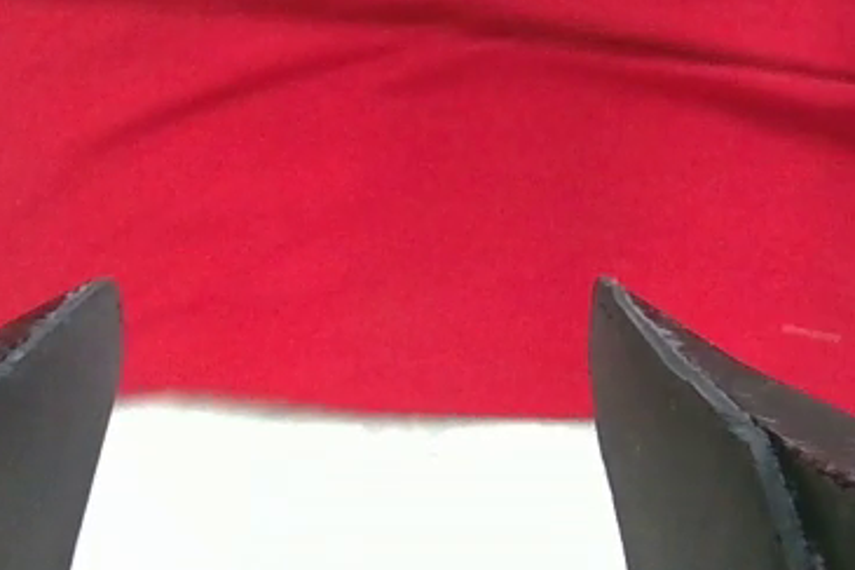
How far is the fingertip position from the red cloth @ (359,43)? A rough figure will do.
about 7 inches
